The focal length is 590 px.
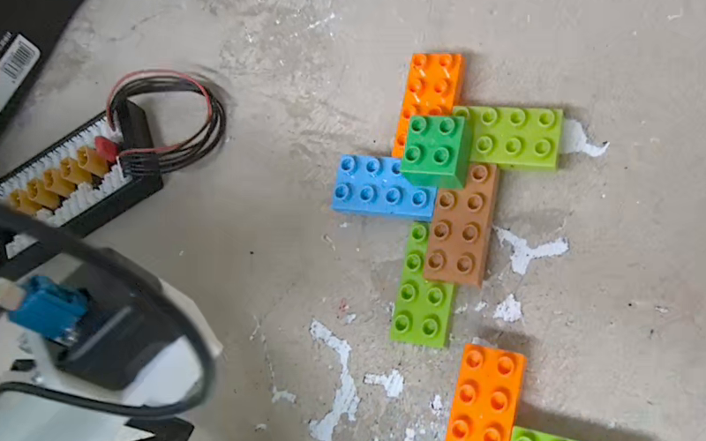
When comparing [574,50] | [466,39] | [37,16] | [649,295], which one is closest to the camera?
[649,295]

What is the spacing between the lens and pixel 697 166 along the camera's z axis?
0.288 meters

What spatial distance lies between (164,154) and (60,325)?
20.6 centimetres

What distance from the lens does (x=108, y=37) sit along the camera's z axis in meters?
0.513

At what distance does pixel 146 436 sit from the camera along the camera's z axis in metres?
0.352

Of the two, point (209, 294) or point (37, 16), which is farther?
point (37, 16)

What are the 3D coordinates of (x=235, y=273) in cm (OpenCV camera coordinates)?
(-6.9, 3.2, 39.4)

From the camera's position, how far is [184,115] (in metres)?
0.453

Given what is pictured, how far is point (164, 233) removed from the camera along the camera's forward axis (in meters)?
0.428

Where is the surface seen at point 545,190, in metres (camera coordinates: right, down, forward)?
(0.109, -0.016, 0.321)

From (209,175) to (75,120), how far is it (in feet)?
0.447

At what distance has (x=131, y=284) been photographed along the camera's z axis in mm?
226

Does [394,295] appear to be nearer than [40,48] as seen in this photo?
Yes

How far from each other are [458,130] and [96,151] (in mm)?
264

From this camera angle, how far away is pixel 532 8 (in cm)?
36.0

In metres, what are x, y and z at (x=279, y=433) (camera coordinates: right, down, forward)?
(-0.038, 0.113, 0.347)

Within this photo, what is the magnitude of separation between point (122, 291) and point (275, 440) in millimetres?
156

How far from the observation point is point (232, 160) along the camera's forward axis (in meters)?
0.423

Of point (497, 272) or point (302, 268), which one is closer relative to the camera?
point (497, 272)

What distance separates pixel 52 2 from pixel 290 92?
0.221 meters

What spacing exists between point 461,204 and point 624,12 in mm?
147

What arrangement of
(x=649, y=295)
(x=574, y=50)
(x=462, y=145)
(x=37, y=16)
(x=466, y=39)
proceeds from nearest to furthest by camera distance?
(x=649, y=295)
(x=462, y=145)
(x=574, y=50)
(x=466, y=39)
(x=37, y=16)

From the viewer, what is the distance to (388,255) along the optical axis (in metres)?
0.351
